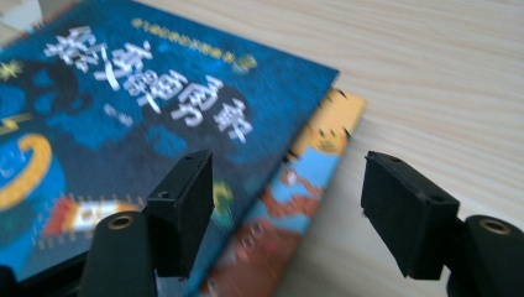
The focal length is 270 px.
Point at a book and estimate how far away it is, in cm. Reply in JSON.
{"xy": [246, 272], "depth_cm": 11.2}
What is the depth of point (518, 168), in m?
0.154
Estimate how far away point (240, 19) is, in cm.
25.5
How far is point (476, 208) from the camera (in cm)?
14.5
